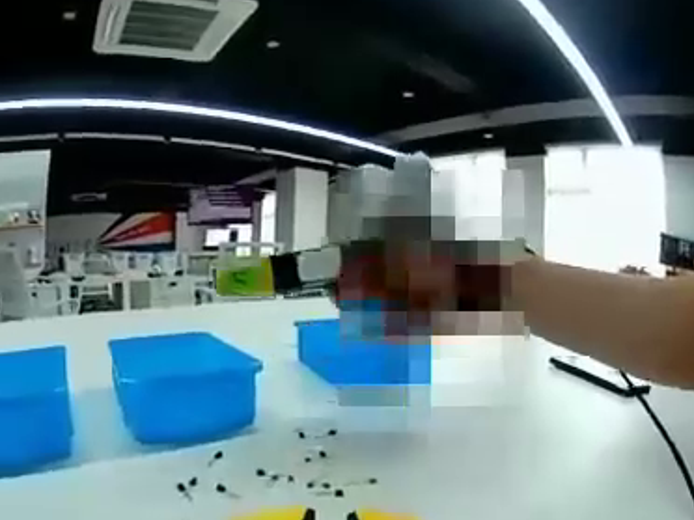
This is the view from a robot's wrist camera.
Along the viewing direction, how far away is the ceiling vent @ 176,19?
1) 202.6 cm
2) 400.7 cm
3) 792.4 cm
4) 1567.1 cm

1) 202.6 cm

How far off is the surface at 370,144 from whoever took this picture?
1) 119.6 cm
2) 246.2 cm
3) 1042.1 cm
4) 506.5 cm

4) 506.5 cm

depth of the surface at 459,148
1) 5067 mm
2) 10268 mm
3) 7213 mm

1) 5067 mm

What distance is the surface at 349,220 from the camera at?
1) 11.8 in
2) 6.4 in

1) 11.8 in

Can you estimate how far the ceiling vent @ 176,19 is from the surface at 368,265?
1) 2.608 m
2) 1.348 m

1) 2.608 m

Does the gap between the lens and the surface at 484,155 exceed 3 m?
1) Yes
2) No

1) Yes

